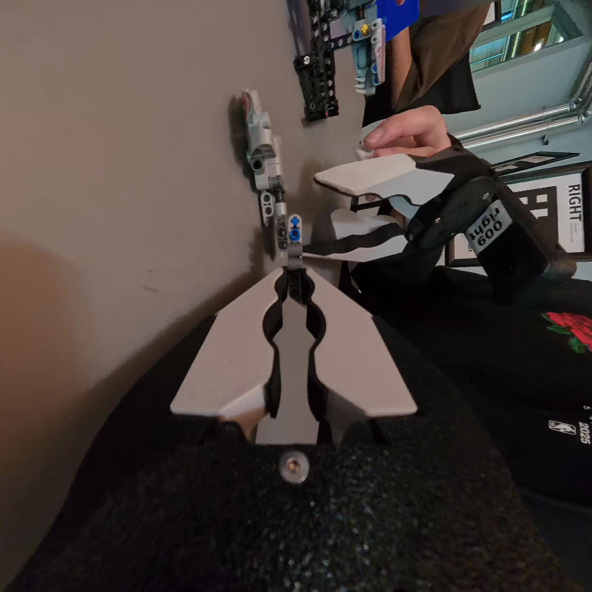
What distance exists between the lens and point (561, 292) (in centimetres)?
30.2

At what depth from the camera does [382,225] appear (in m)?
0.226

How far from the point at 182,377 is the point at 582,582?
0.305m

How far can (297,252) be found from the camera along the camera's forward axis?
0.135m

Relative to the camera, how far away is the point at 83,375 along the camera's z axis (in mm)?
80

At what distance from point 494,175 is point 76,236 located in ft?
0.863

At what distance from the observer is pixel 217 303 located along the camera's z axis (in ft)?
0.438

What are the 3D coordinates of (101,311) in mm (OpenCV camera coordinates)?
(-66, 5, 85)

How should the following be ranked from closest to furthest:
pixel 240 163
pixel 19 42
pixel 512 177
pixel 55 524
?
pixel 55 524
pixel 19 42
pixel 240 163
pixel 512 177

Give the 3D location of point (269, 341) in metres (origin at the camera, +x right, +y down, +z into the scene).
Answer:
(-0.010, 0.017, 0.095)

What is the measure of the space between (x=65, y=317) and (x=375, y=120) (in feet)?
4.249

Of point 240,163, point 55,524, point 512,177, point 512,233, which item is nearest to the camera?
point 55,524

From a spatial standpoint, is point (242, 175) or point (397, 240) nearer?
point (242, 175)

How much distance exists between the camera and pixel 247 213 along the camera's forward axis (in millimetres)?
157

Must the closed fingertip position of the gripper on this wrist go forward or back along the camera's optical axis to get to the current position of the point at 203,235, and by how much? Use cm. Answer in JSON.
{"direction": "back", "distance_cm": 2.7}

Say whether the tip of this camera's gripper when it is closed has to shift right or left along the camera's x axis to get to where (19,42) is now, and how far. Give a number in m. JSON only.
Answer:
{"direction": "left", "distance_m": 0.075}

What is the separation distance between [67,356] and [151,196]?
0.215 feet

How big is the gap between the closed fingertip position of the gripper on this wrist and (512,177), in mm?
838

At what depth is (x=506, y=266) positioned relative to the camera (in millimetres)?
189

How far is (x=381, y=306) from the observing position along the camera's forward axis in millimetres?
351

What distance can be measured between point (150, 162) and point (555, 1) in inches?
226.13

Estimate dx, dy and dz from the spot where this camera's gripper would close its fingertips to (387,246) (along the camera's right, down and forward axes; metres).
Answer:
(0.081, -0.030, 0.067)

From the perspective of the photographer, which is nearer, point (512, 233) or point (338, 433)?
point (338, 433)

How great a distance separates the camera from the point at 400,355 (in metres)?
0.080

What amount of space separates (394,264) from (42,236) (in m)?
0.315

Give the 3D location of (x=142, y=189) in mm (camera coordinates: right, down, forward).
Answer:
(-60, -42, 98)

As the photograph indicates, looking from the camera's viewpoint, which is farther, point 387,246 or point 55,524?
point 387,246
